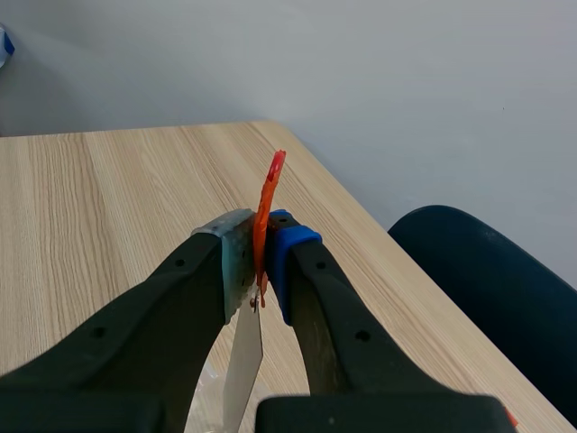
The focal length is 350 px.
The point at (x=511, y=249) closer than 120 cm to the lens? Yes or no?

Yes

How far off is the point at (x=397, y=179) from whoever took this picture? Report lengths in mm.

839

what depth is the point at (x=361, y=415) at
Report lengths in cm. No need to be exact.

4

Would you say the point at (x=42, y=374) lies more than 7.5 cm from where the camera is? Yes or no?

No

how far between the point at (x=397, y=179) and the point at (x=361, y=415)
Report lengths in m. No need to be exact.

0.84

